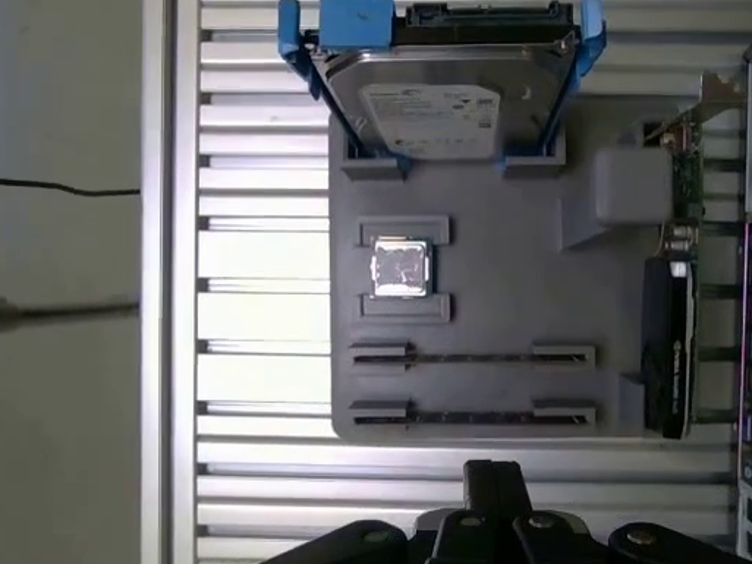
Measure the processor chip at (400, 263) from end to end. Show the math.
Physical size ≈ 3.5 cm
Edges: (400, 239), (400, 298)
Size in the image = 298 - 239 = 59 px
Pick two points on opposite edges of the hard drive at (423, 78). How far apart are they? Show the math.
Physical size ≈ 11.1 cm
Edges: (300, 75), (577, 82)
Size in the image = sqrt((577 - 300)^2 + (82 - 75)^2) = 277 px
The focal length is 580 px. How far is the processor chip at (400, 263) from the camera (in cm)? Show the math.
Depth = focal length * physical size / size in the image = 580 * 3.5 / 59 = 34.4 cm
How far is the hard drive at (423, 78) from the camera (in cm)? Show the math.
Depth = focal length * physical size / size in the image = 580 * 11.1 / 277 = 23.2 cm
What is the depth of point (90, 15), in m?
1.21
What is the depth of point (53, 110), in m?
1.21
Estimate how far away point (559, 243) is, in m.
0.35
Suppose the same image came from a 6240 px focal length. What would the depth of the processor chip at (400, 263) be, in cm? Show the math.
Depth = focal length * physical size / size in the image = 6240 * 3.5 / 59 = 370.2 cm
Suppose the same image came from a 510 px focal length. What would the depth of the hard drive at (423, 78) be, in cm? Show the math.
Depth = focal length * physical size / size in the image = 510 * 11.1 / 277 = 20.4 cm
